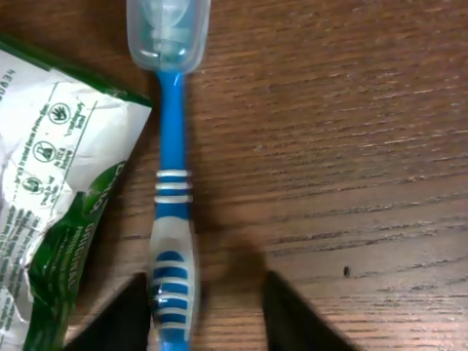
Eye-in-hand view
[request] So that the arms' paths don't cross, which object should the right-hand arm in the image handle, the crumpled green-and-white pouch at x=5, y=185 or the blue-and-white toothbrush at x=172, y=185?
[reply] the blue-and-white toothbrush
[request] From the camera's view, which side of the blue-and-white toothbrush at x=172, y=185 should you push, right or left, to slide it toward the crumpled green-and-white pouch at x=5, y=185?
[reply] right
